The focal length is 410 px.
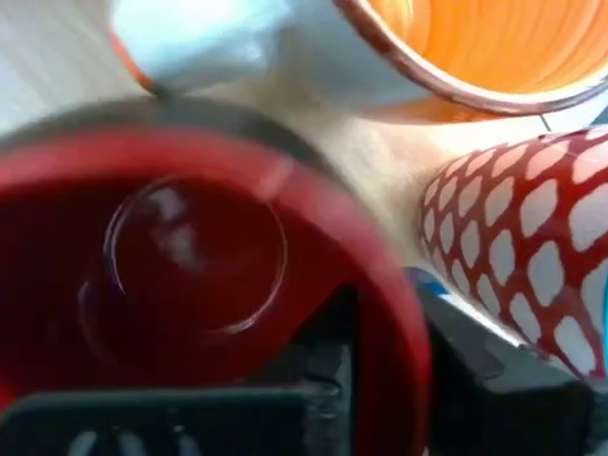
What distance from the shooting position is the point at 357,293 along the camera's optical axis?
96mm

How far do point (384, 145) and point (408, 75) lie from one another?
0.104 m

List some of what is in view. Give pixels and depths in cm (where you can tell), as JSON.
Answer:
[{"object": "red-and-white patterned mug", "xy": [569, 227], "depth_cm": 9.3}, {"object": "dark red mug", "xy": [164, 267], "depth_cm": 15.3}, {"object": "orange-lined mug", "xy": [506, 46]}]

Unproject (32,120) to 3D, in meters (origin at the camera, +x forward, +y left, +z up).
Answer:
(0.147, 0.090, 0.036)

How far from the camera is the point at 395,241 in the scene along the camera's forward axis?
0.185 metres

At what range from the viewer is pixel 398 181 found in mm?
180

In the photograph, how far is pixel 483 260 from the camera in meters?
0.126

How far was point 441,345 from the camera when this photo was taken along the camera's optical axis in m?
0.074

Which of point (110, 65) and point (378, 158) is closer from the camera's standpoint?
point (110, 65)

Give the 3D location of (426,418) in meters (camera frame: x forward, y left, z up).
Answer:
(0.079, -0.024, -0.038)

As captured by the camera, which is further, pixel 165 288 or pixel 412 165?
pixel 412 165

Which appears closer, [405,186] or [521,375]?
[521,375]

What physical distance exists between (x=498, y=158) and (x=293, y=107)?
8.0 cm

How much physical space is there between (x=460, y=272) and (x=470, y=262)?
0.034 feet

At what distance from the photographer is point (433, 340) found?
3.04 inches

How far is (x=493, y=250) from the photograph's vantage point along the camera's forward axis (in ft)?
0.393

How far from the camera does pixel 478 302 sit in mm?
139

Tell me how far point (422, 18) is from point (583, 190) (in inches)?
3.87
